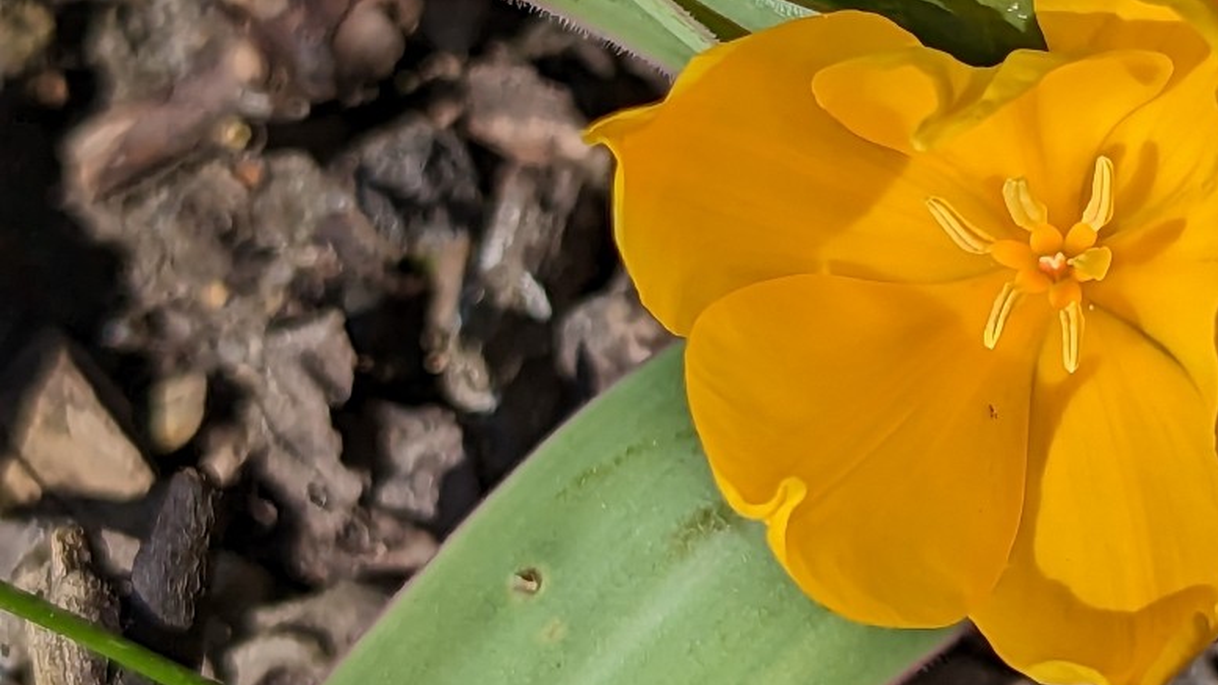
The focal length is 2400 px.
Q: the flower center, width
Answer in centimeters.
A: 2.1
